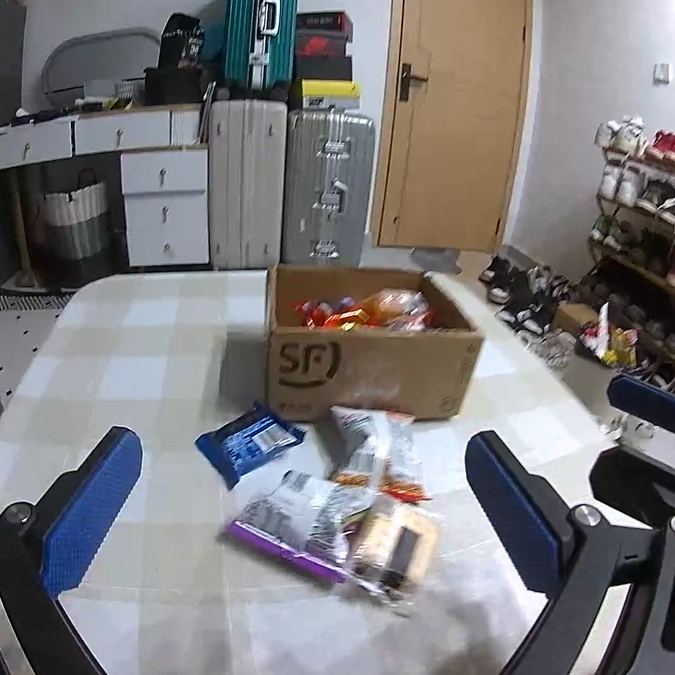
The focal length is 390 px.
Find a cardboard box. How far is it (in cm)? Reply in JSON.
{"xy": [417, 373], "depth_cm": 39.7}
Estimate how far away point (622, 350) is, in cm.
85.8
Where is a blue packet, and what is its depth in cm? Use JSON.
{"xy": [259, 436], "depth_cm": 37.7}
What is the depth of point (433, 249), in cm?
240.2
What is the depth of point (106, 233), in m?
1.669
